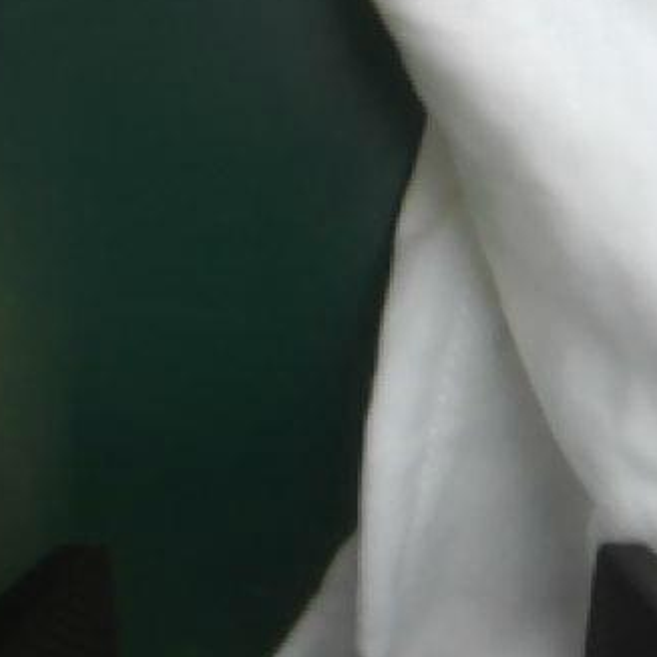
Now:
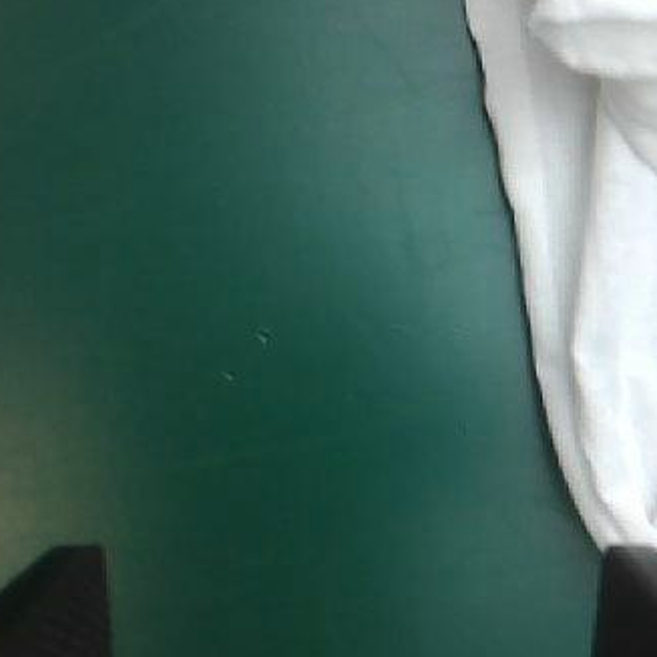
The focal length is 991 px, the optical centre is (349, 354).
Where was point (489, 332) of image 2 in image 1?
hidden
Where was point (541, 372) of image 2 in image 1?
out of view
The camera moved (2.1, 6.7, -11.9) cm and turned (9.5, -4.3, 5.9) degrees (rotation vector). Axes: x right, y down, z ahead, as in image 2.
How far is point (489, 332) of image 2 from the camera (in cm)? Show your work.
Same point in image 1: hidden, so can't triangulate
Depth by eye ≈ 26.2 cm
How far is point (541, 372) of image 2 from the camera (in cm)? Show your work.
Same point in image 1: out of view, so can't triangulate
Depth by eye ≈ 26.0 cm
